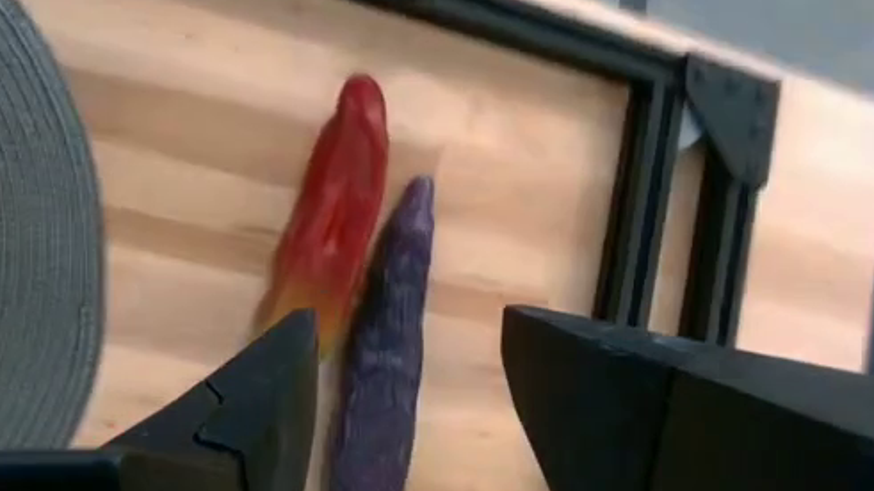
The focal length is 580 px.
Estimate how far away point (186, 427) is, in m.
0.06
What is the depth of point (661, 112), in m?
0.31
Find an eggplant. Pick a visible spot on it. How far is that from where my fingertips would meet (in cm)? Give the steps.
Where the fingertips would meet: pixel (417, 329), depth ≈ 10.9 cm
Eggplant: pixel (374, 424), depth ≈ 24.8 cm
Forward = object depth − fingertip depth = 24.8 − 10.9 = 13.9 cm
Right of the fingertips ≈ -0.5 cm
Down from the fingertips ≈ 6.4 cm
Straight-line distance = √(forward² + right² + down²) = √(13.9² + (-0.5)² + 6.4²) = 15.3 cm
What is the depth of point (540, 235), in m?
0.31
